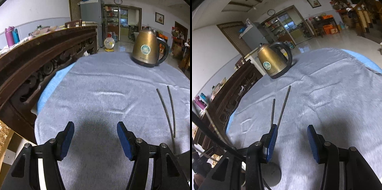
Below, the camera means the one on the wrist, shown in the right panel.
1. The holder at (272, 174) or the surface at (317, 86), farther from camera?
The surface at (317, 86).
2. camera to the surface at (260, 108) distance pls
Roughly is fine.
41 cm.
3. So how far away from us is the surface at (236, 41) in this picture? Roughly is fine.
216 cm.
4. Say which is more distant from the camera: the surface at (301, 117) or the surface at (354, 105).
The surface at (301, 117).
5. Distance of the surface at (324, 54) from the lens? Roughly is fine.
43 cm.
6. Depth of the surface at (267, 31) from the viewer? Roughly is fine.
283 cm.
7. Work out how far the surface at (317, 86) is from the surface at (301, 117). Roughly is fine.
12 cm.
